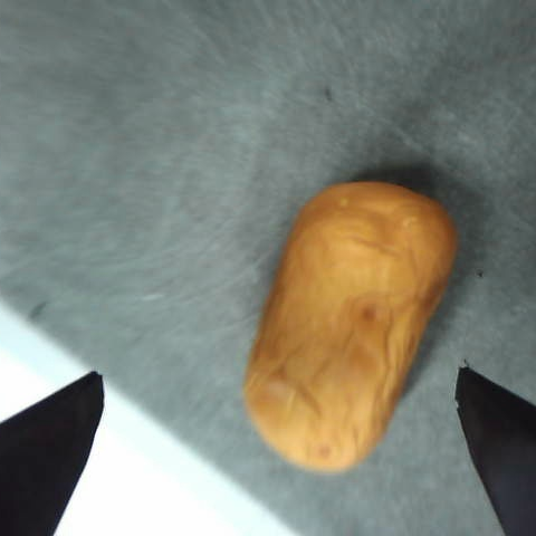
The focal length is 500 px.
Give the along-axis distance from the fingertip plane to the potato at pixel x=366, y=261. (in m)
Around 0.018 m to go.
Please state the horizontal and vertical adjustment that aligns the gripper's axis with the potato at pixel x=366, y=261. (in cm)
It's 2.2 cm right and 2.6 cm up.
